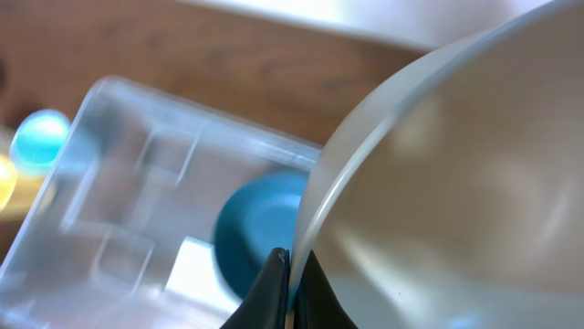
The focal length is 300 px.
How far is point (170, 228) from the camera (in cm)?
44.4
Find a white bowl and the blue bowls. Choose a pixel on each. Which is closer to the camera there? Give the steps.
White bowl: at (456, 184), depth ≈ 14.2 cm
Blue bowls: at (256, 224), depth ≈ 41.0 cm
Comparison: 14.2 < 41.0
Answer: white bowl
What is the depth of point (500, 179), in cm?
14.1
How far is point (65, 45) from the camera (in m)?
0.511
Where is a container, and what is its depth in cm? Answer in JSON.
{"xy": [119, 184], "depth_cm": 46.1}
